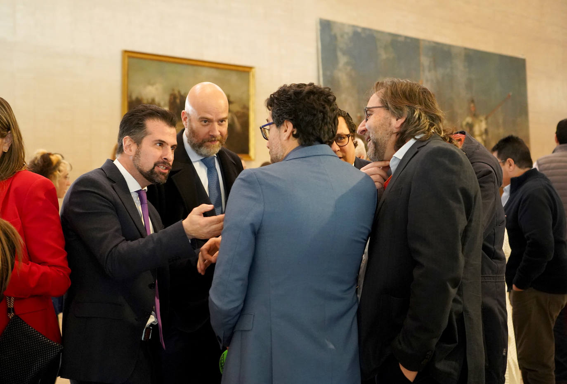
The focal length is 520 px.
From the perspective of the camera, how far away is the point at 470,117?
1190 centimetres

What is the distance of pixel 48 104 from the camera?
297 inches

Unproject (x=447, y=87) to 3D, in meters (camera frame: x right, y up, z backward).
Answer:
(3.62, 2.32, -11.61)

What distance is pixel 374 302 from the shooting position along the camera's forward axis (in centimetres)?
233

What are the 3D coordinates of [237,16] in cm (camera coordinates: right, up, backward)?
(-80, 306, -916)

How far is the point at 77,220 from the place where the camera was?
2668mm

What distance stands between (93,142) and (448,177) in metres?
6.73

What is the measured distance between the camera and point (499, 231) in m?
3.12

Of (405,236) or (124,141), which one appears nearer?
(405,236)

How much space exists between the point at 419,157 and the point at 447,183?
0.58 feet

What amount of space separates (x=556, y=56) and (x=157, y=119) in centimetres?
1376

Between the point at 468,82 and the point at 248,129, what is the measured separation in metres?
5.74

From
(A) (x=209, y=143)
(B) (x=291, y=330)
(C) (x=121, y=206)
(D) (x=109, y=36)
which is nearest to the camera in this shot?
(B) (x=291, y=330)

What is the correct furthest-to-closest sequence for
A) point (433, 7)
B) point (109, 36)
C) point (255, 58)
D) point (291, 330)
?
point (433, 7) → point (255, 58) → point (109, 36) → point (291, 330)

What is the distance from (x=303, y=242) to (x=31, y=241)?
1397 mm

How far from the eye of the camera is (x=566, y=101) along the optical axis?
14031 mm

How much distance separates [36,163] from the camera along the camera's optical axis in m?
6.01

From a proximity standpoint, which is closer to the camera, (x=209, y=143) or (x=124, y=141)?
(x=124, y=141)

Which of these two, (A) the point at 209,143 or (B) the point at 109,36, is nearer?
(A) the point at 209,143

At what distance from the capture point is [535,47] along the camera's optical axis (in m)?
13.4

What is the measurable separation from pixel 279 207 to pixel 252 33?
7.70m

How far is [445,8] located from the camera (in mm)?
11914

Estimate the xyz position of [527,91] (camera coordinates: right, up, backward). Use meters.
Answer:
(6.03, 2.48, -13.00)
